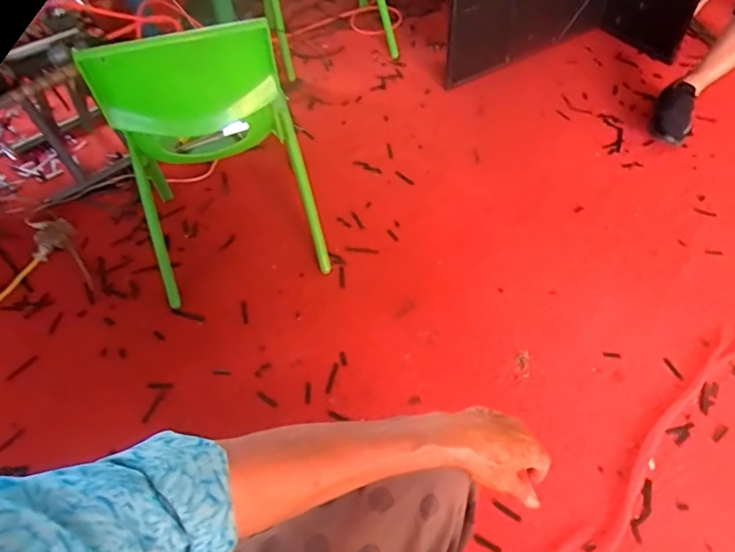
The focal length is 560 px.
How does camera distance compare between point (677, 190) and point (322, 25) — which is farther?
point (322, 25)

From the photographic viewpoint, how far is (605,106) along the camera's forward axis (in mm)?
1556

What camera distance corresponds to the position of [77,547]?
26.0cm

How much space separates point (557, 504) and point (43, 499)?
2.599 feet

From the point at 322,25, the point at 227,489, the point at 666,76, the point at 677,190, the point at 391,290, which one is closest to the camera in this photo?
the point at 227,489

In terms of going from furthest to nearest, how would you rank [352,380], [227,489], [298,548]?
[352,380] > [298,548] > [227,489]

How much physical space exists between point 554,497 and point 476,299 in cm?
40.2

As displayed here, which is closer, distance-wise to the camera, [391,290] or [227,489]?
[227,489]

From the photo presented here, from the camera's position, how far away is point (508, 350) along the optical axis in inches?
42.17

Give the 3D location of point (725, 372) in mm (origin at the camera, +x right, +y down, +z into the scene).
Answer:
(646, 174, 1011)

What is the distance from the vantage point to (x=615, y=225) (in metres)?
1.274

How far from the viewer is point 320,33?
1844 mm

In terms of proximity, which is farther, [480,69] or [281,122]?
[480,69]

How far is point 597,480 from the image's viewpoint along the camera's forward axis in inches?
35.28

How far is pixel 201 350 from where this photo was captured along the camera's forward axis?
1104 mm

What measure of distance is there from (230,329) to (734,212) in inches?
44.99

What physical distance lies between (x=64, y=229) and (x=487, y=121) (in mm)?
1123

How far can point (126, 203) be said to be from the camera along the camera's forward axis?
4.826ft

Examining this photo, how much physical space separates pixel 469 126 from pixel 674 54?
0.673 metres

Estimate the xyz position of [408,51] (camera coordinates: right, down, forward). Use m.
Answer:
(0.131, -0.718, 1.791)

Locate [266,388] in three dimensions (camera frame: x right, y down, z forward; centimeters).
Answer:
(-19.1, 21.2, 106.4)

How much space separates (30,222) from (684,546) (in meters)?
1.515

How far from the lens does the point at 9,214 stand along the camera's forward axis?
142.3 cm
